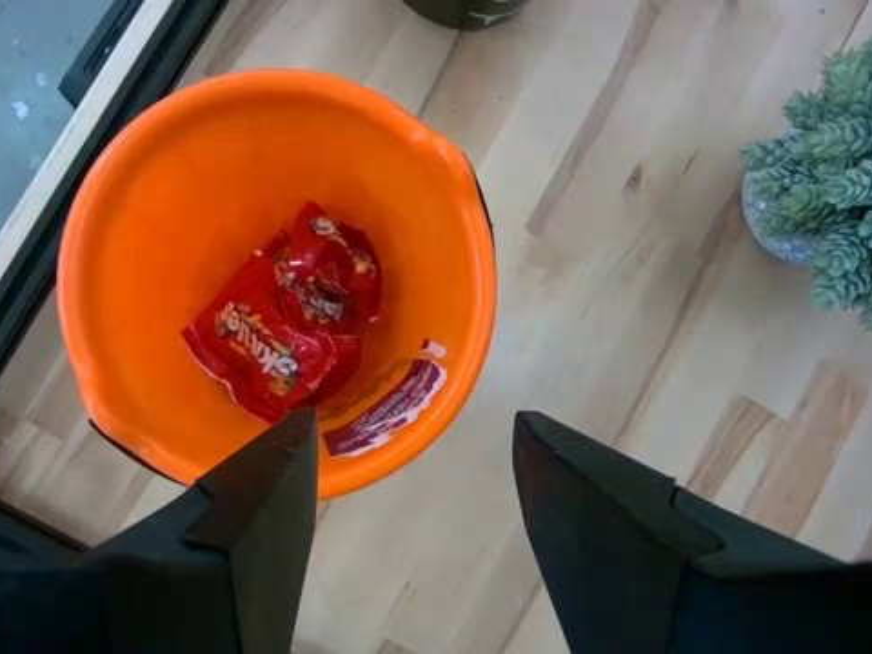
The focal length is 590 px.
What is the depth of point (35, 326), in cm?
34.4
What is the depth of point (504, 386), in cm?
37.0
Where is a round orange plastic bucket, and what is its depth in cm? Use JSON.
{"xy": [260, 142], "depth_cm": 25.7}
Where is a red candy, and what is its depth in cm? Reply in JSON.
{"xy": [273, 342], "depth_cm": 29.8}
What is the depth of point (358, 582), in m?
0.36
